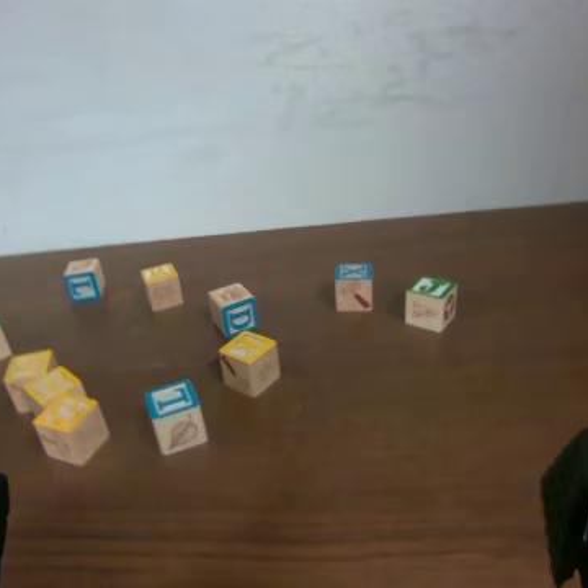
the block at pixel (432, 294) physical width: 4 centimetres.
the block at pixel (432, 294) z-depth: 41 centimetres.
